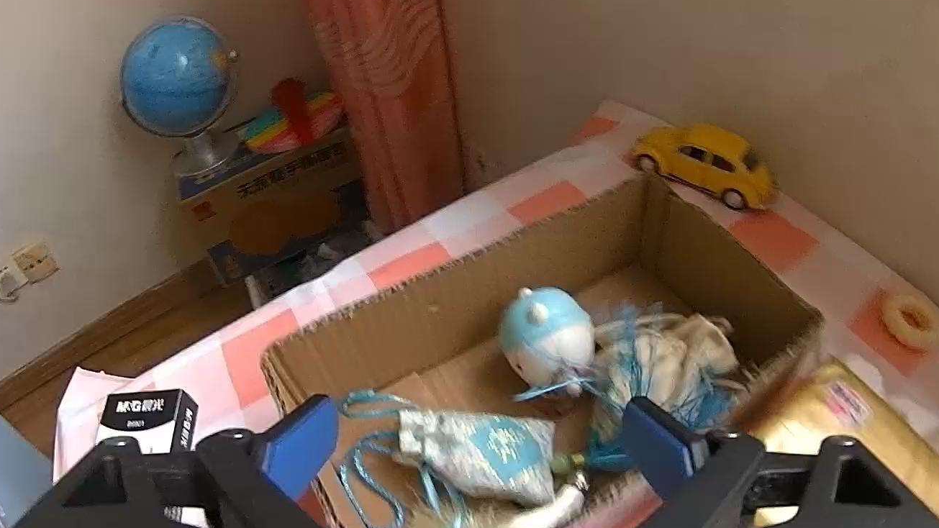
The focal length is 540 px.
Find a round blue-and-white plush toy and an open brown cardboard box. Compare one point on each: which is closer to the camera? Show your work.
Round blue-and-white plush toy: at (548, 330), depth ≈ 25.0 cm
Open brown cardboard box: at (458, 312), depth ≈ 27.7 cm
Comparison: 25.0 < 27.7
Closer: round blue-and-white plush toy
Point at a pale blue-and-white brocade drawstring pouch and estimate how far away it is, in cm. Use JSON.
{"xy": [483, 452], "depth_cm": 22.8}
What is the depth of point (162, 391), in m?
0.28
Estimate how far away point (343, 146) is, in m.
0.90
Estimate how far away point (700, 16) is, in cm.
37.0
